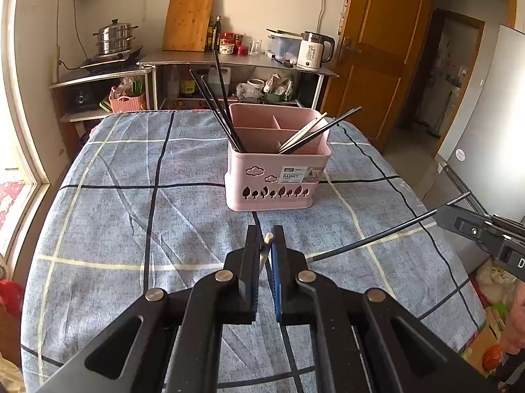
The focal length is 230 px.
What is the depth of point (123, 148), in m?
0.42
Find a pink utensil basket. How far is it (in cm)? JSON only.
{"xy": [262, 179], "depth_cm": 32.7}
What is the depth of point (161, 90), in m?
1.26
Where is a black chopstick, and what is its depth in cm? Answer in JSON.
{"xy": [313, 135], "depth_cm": 27.7}
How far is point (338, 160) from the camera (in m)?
0.51
